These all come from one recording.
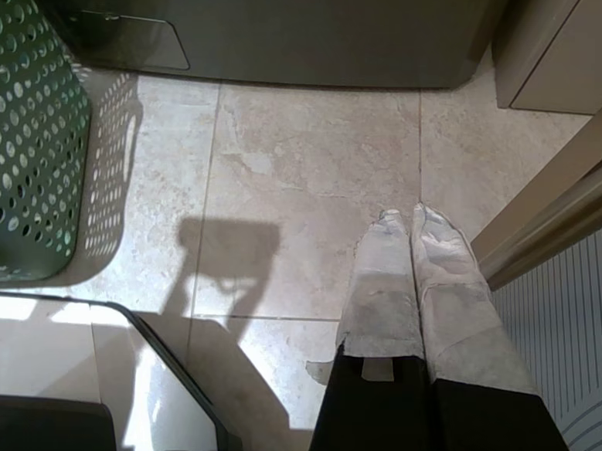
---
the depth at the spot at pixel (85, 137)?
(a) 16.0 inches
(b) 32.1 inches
b
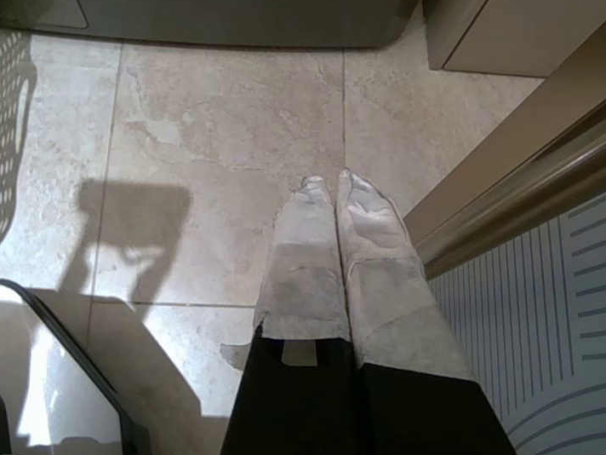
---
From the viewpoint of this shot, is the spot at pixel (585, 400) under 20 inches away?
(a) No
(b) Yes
b
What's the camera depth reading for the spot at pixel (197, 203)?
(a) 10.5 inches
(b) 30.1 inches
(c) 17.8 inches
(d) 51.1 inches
b
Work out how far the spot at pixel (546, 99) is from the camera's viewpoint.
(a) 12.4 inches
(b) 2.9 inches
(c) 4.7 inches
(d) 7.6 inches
a
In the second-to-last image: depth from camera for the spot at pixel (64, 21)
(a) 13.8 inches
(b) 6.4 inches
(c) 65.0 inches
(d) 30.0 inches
d
